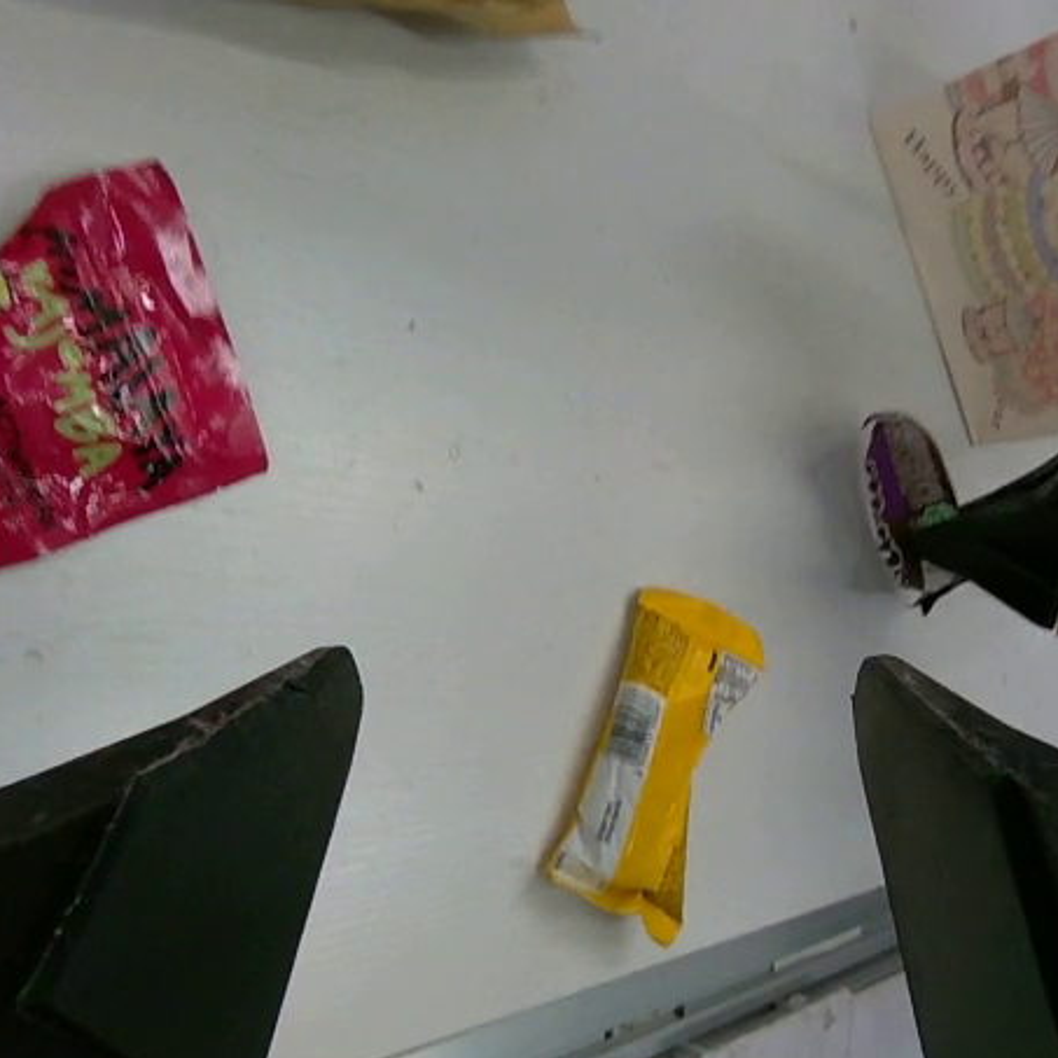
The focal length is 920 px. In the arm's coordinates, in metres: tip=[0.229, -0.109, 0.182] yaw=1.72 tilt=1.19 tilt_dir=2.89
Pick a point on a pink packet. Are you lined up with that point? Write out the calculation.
Pink packet: pixel (78, 402)
Spot straight below the gripper: (224, 680)
Offset right in the image ≈ -0.047 m
Offset up in the image ≈ 0.070 m
Image right, in the arm's axes = (cos(yaw), sin(yaw)) = (cos(1.72), sin(1.72)) = (-0.149, 0.989)
Image up, in the arm's axes = (-sin(yaw), cos(yaw)) = (-0.989, -0.149)
Move = offset right × image right + offset up × image up = -0.047 × (-0.149, 0.989) + 0.070 × (-0.989, -0.149) = (-0.062, -0.057) m
Goal = tip + move = (0.229, -0.109) + (-0.062, -0.057) = (0.167, -0.166) m
Distance to move = √((-0.062)² + (-0.057)²) = 0.084 m
Lined up (within 0.02 m)? 0.084 ≥ 0.02, so no
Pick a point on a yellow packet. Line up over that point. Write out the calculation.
Yellow packet: pixel (694, 659)
Spot straight below the gripper: (224, 680)
Offset right in the image ≈ 0.173 m
Offset up in the image ≈ 0.010 m
Image right, in the arm's axes = (cos(yaw), sin(yaw)) = (cos(1.72), sin(1.72)) = (-0.149, 0.989)
Image up, in the arm's axes = (-sin(yaw), cos(yaw)) = (-0.989, -0.149)
Move = offset right × image right + offset up × image up = 0.173 × (-0.149, 0.989) + 0.010 × (-0.989, -0.149) = (-0.036, 0.170) m
Goal = tip + move = (0.229, -0.109) + (-0.036, 0.170) = (0.193, 0.061) m
Distance to move = √((-0.036)² + 0.170²) = 0.174 m
Lined up to begin with (within 0.02 m)? 0.174 ≥ 0.02, so no
